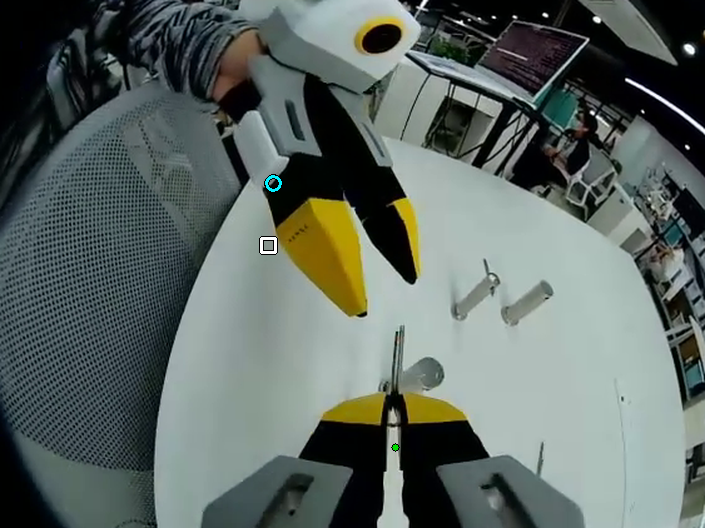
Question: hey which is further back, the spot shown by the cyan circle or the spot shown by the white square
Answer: The spot shown by the white square

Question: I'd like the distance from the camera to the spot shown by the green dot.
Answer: 0.160 metres

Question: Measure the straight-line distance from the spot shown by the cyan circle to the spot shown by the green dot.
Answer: 0.187 metres

